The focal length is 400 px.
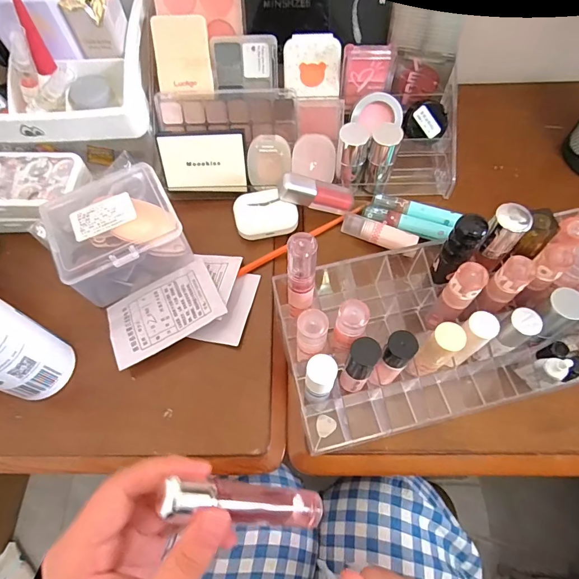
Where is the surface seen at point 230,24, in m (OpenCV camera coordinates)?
(-0.054, -0.245, 0.368)

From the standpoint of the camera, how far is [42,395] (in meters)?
0.310

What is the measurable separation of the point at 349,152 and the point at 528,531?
0.720m

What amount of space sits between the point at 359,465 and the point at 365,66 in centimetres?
33.3

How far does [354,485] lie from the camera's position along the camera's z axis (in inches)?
13.69

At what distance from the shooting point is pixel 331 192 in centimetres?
37.4

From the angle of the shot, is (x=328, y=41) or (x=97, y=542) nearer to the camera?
(x=97, y=542)

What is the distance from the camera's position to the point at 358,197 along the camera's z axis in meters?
0.397

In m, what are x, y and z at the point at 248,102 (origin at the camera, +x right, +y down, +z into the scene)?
(-0.038, -0.174, 0.370)

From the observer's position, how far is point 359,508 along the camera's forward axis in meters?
0.327

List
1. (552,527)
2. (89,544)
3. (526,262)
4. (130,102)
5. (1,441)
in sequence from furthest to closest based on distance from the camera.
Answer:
(552,527) > (130,102) > (1,441) > (526,262) > (89,544)

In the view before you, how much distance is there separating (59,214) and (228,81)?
0.196m

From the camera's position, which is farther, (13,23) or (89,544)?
(13,23)

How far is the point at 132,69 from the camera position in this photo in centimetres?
35.4

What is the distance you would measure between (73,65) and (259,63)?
0.537 feet

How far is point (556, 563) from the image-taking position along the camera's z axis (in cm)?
65.6

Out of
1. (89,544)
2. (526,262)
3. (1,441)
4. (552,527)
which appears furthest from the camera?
(552,527)

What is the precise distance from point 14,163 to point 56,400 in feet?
0.766

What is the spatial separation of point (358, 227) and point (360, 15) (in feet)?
0.624

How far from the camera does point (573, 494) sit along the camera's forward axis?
648 millimetres

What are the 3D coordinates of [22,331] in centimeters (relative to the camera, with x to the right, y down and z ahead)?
(-17.9, 2.8, 26.7)

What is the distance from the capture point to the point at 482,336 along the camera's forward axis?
0.254 meters

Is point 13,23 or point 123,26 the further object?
point 123,26
